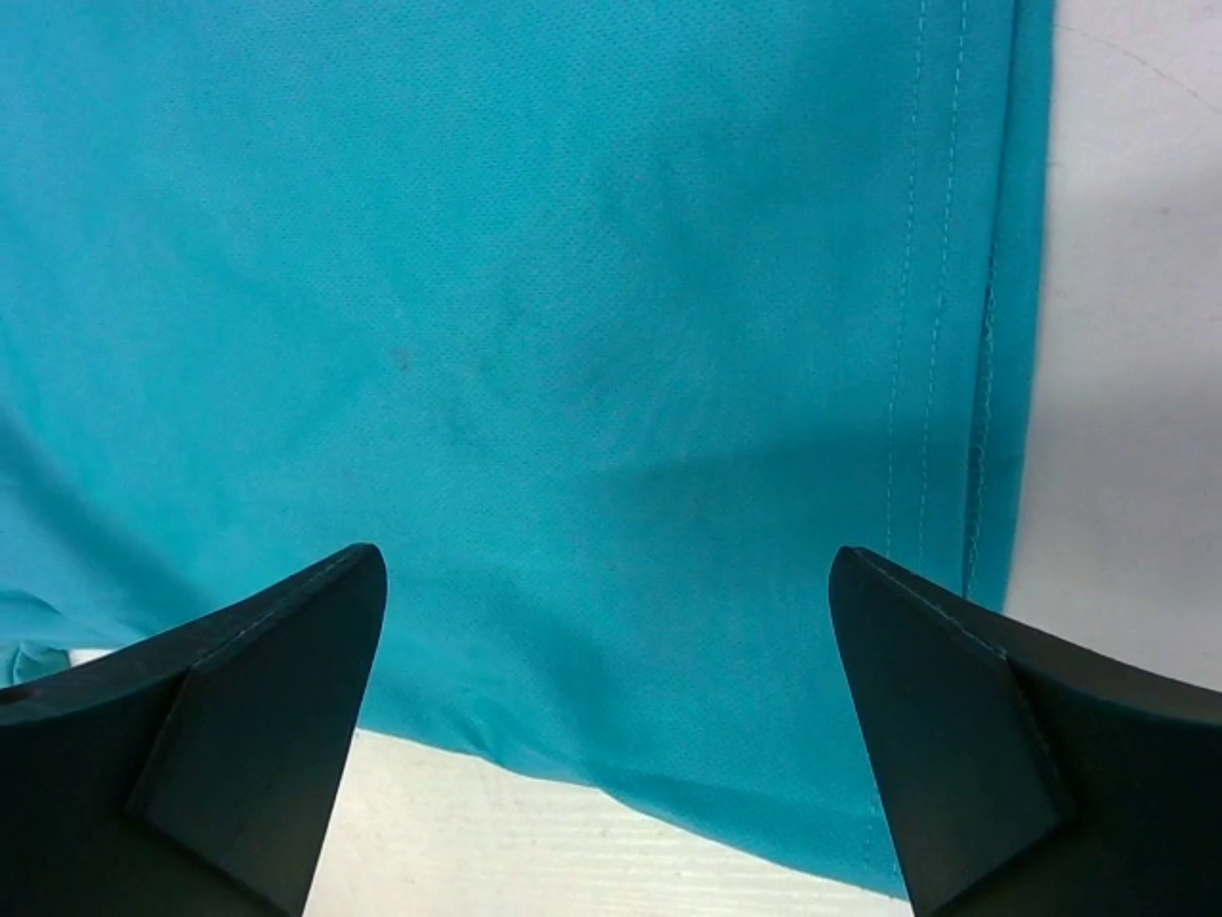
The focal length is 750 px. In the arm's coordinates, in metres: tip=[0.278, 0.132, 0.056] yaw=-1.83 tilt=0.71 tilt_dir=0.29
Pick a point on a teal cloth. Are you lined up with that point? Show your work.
Teal cloth: pixel (613, 310)
Spot straight below the gripper: (674, 481)
Error right in the image: about -0.018 m
Error up in the image: about 0.043 m
Image right, in the arm's axes = (cos(yaw), sin(yaw)) = (cos(-1.83), sin(-1.83)) = (-0.256, -0.967)
Image up, in the arm's axes = (-sin(yaw), cos(yaw)) = (0.967, -0.256)
Move = error right * image right + error up * image up = -0.018 * (-0.256, -0.967) + 0.043 * (0.967, -0.256) = (0.046, 0.006) m
New position = tip + move = (0.278, 0.132) + (0.046, 0.006) = (0.324, 0.138) m
Distance to move = sqrt(0.046^2 + 0.006^2) = 0.046 m
Lined up (within 0.02 m)? 0.046 >= 0.02, so no
